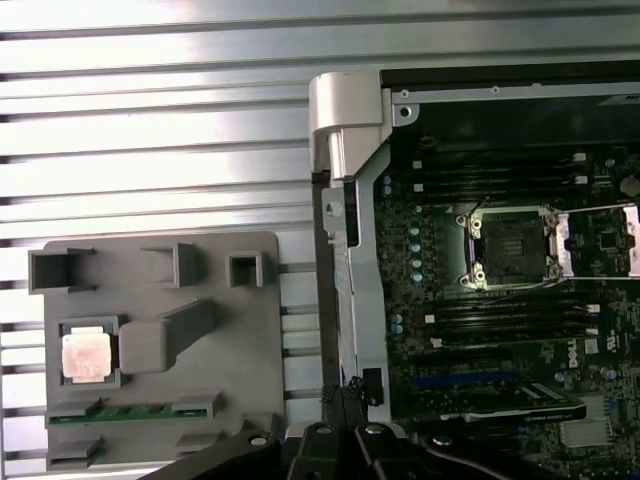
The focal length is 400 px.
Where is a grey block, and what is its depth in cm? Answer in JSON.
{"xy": [152, 345], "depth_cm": 22.9}
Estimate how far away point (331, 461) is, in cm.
9.0
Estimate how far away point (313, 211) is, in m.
0.362
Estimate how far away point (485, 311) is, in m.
0.358
